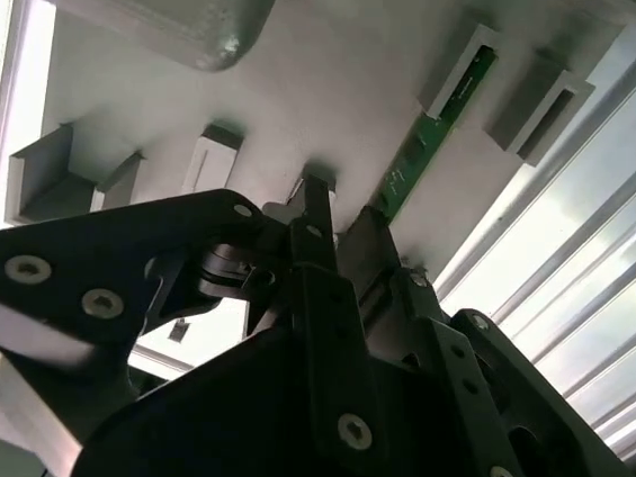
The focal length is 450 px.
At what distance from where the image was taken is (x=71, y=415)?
6.3 centimetres

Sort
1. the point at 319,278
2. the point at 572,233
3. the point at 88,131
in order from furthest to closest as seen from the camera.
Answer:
the point at 572,233 → the point at 88,131 → the point at 319,278

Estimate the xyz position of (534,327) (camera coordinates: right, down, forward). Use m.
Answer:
(0.127, 0.053, 0.263)

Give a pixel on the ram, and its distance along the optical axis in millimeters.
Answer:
[438,131], 175 millimeters

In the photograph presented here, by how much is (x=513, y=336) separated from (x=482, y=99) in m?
0.149

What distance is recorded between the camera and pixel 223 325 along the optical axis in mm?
271

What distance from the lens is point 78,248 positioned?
0.079 m

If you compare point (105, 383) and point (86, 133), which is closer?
point (105, 383)

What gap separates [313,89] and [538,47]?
0.091 meters

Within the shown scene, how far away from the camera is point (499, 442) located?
0.247 ft

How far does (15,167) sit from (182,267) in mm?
114

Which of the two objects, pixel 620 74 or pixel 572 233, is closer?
pixel 620 74

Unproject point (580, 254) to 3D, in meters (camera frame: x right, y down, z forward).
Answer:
(0.138, 0.009, 0.236)

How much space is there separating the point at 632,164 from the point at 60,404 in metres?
0.242

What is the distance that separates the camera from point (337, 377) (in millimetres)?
74

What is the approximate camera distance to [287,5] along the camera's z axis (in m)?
0.171

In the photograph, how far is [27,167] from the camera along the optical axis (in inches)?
6.90

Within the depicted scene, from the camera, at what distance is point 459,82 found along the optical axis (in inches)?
6.62
